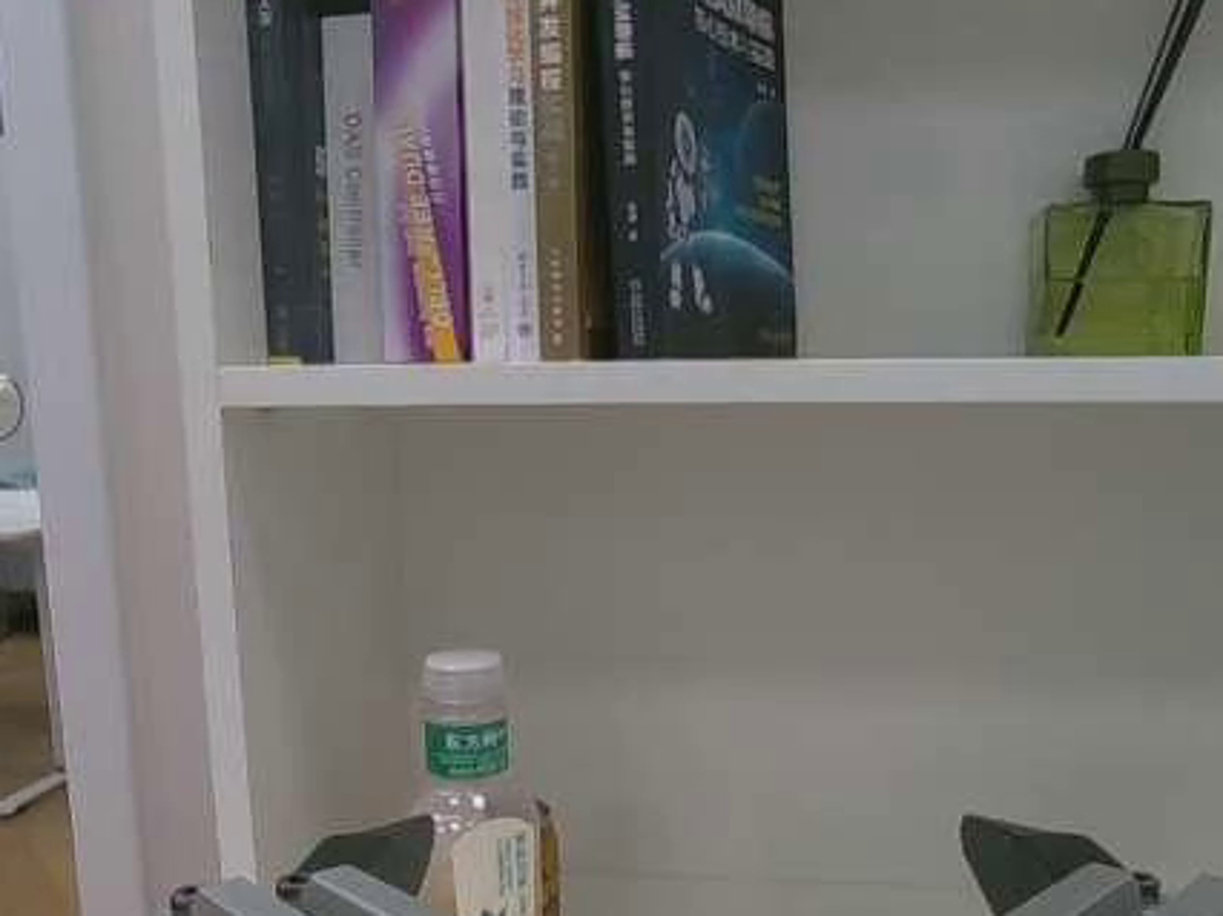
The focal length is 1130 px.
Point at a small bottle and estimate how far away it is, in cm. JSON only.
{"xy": [1118, 254], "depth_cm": 64.0}
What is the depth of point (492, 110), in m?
0.52
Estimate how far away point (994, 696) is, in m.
0.73
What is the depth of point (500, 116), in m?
0.52
